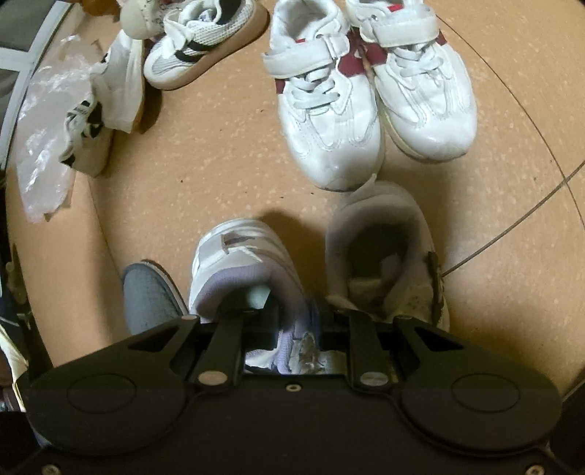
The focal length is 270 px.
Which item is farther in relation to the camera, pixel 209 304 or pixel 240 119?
pixel 240 119

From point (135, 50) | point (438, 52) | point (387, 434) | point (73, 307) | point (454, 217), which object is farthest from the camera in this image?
point (73, 307)

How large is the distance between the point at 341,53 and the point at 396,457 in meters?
0.19

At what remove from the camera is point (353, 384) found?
0.06m

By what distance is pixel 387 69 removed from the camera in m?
0.15

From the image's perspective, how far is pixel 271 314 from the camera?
97 mm

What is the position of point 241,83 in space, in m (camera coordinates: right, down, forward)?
(-0.052, -0.152, 0.238)

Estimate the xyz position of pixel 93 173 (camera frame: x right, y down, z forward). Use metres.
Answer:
(-0.292, -0.092, 0.312)

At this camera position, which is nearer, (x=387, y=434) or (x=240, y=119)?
(x=387, y=434)

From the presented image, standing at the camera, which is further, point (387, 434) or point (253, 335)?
point (253, 335)

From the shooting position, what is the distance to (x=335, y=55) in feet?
0.47

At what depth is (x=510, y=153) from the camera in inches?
6.17

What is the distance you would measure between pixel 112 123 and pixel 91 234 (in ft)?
0.72

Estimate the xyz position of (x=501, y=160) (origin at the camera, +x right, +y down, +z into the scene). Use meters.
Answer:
(0.162, -0.058, 0.161)

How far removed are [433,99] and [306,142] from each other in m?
0.09

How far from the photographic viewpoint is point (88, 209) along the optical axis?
364 mm

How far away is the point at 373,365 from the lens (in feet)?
0.20

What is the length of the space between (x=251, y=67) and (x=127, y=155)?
209mm

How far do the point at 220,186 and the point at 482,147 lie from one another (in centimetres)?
23.5

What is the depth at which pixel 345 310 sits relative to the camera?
0.10 metres

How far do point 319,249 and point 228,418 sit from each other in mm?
185

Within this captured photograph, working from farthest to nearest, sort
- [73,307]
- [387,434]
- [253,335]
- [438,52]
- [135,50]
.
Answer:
[73,307], [135,50], [438,52], [253,335], [387,434]

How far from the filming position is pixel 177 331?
77 millimetres
